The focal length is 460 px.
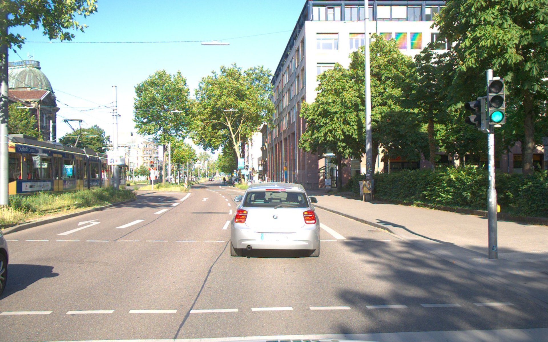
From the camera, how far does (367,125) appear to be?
2773cm

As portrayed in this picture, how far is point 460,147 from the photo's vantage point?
40343 millimetres

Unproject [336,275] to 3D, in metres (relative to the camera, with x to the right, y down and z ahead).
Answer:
(0.96, 1.70, 7.64)

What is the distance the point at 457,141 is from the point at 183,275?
123 ft

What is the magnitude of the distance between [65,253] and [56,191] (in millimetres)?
19495

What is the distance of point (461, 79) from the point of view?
1611cm

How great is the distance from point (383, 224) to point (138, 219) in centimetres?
922

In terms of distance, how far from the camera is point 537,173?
556 inches

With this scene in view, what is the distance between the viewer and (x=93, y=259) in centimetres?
898

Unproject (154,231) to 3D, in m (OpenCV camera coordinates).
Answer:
(-3.68, 1.80, 13.71)

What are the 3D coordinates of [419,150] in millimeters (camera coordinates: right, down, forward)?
(8855, -1082, 28890)

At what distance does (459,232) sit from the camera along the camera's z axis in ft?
41.5

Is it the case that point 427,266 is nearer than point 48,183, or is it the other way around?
point 427,266

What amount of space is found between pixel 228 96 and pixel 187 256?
6398 centimetres

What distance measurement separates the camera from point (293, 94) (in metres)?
62.3

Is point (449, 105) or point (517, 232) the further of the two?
point (449, 105)

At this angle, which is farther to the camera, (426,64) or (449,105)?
(426,64)

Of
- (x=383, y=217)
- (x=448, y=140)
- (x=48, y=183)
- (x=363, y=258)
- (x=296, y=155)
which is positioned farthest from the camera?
(x=296, y=155)

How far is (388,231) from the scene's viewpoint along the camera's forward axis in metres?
13.8

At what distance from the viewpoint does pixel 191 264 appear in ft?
28.2

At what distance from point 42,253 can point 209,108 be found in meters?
63.9

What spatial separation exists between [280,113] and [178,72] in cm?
2600

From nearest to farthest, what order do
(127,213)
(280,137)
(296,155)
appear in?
1. (127,213)
2. (296,155)
3. (280,137)
